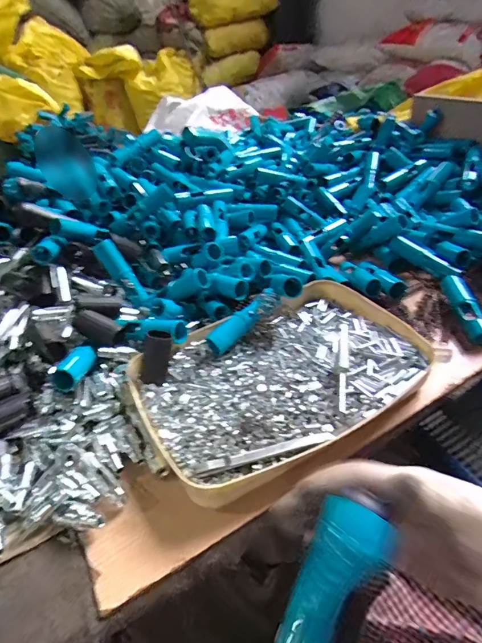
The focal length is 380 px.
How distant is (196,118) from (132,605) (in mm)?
1489

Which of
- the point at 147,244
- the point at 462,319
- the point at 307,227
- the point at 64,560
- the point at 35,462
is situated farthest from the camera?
the point at 307,227

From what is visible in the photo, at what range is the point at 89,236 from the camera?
2.052ft

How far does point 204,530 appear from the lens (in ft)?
1.151

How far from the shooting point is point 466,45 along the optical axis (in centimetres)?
201.3

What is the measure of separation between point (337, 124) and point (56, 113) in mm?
1816

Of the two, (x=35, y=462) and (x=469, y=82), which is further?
(x=469, y=82)

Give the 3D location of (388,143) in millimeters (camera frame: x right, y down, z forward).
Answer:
(372, -447, 948)

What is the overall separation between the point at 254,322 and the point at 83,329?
9.26 inches

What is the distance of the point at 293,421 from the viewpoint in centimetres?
39.4

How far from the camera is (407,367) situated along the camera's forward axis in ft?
1.464

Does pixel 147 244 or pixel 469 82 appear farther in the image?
pixel 469 82

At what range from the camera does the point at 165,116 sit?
1.437 metres

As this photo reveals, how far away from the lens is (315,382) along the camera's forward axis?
1.431 feet

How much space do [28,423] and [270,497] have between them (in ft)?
0.987

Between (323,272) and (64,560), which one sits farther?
(323,272)

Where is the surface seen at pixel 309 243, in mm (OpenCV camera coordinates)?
(124, -143, 687)

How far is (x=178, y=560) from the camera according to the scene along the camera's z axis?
332mm

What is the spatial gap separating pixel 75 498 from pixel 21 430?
0.434ft

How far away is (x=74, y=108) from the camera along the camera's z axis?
2.357m

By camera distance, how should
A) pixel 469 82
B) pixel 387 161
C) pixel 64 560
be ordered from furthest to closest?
pixel 469 82 > pixel 387 161 > pixel 64 560

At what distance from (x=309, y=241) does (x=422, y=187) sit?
332 mm

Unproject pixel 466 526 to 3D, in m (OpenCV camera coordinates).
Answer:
(0.124, 0.113, 0.208)
